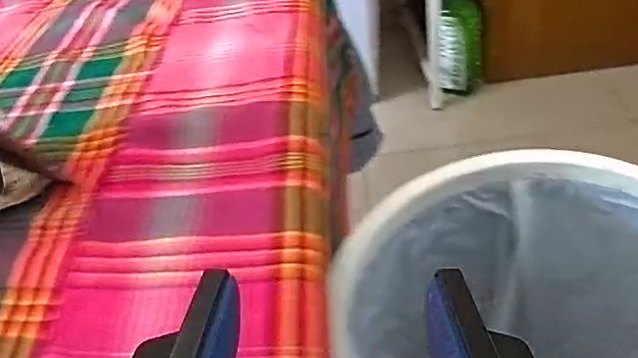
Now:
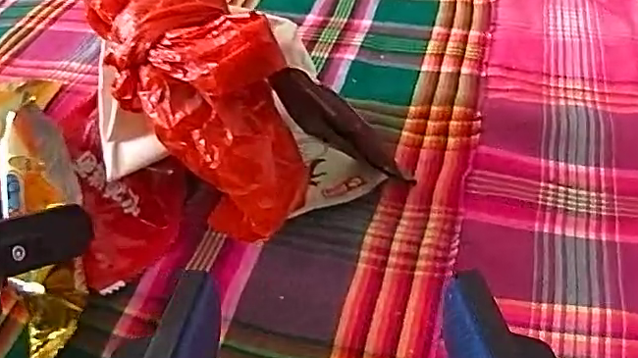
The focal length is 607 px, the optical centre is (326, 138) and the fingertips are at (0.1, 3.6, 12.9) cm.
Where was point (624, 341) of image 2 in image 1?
[202, 255]
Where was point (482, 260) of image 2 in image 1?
[106, 221]
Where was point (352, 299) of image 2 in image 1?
[22, 259]
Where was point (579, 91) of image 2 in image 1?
[212, 97]
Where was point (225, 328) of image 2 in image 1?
out of view
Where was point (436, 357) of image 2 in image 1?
[67, 283]
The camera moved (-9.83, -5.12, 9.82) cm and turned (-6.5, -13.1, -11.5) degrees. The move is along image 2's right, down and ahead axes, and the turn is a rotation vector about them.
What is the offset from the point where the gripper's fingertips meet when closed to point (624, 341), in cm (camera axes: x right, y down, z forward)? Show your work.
In image 1: (202, 255)
Lens distortion: too large to triangulate
Depth by eye ≈ 17.3 cm
Right of the camera ≈ 9.7 cm
Down from the camera ≈ 6.6 cm
Offset = (right, down, depth) - fingertips = (9.7, 6.6, 17.3) - (0.1, 3.6, 12.9) = (9.6, 3.0, 4.4) cm
Between the fingers? no
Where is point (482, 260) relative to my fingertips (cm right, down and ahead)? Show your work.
In image 1: (106, 221)
Lens distortion: too large to triangulate
Depth by eye ≈ 20.6 cm
Right of the camera ≈ 5.5 cm
Down from the camera ≈ 4.3 cm
Offset = (right, down, depth) - fingertips = (5.5, 4.3, 20.6) - (0.1, 3.6, 12.9) = (5.4, 0.7, 7.7) cm
Between the fingers? no
